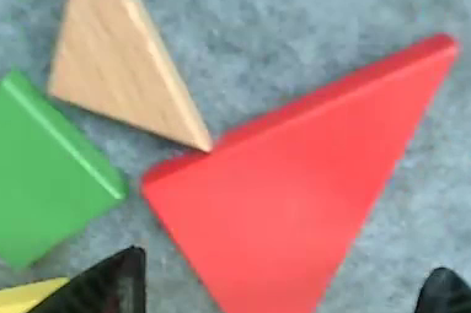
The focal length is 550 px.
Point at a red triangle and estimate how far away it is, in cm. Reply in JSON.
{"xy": [293, 173], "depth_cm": 11.5}
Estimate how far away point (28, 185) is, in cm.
12.0
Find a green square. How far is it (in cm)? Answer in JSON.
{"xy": [15, 171], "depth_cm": 11.9}
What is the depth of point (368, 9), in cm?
10.7
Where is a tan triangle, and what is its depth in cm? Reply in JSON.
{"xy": [113, 54], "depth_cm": 10.5}
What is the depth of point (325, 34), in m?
0.109
